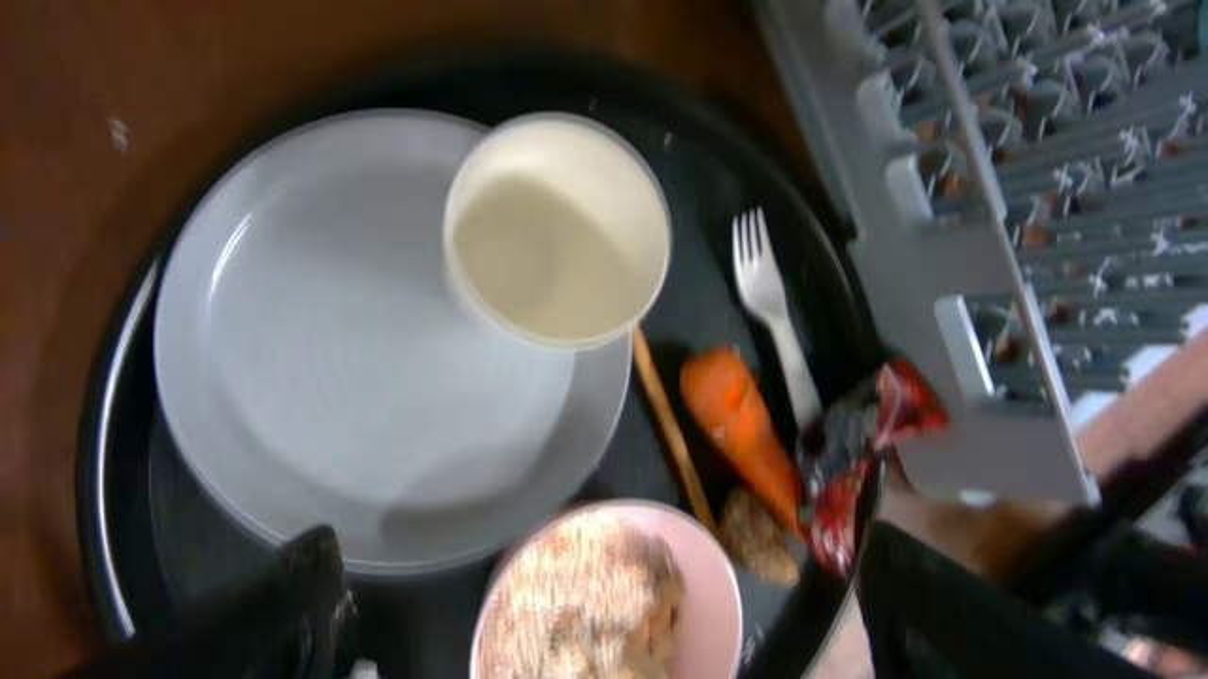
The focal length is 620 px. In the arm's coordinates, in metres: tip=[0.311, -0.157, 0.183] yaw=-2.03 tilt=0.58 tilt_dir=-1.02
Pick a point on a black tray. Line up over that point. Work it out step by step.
Black tray: pixel (165, 547)
Going straight down, the gripper lands at: (463, 426)
Error right in the image: about -0.114 m
Error up in the image: about -0.044 m
Image right, in the arm's axes = (cos(yaw), sin(yaw)) = (cos(-2.03), sin(-2.03)) = (-0.443, -0.896)
Image up, in the arm's axes = (-sin(yaw), cos(yaw)) = (0.896, -0.443)
Move = error right * image right + error up * image up = -0.114 * (-0.443, -0.896) + (-0.044) * (0.896, -0.443) = (0.011, 0.122) m
New position = tip + move = (0.311, -0.157) + (0.011, 0.122) = (0.322, -0.035) m
Length of the move = sqrt(0.011^2 + 0.122^2) = 0.122 m
Already lined up (within 0.02 m)? 0.122 >= 0.02, so no
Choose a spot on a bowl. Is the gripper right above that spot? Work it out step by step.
Bowl: pixel (555, 204)
Going straight down, the gripper lands at: (463, 426)
Error right in the image: about 0.029 m
Error up in the image: about 0.091 m
Image right, in the arm's axes = (cos(yaw), sin(yaw)) = (cos(-2.03), sin(-2.03)) = (-0.443, -0.896)
Image up, in the arm's axes = (-sin(yaw), cos(yaw)) = (0.896, -0.443)
Move = error right * image right + error up * image up = 0.029 * (-0.443, -0.896) + 0.091 * (0.896, -0.443) = (0.069, -0.066) m
New position = tip + move = (0.311, -0.157) + (0.069, -0.066) = (0.380, -0.223) m
Length of the move = sqrt(0.069^2 + (-0.066)^2) = 0.095 m
Lined up (within 0.02 m)? 0.095 >= 0.02, so no
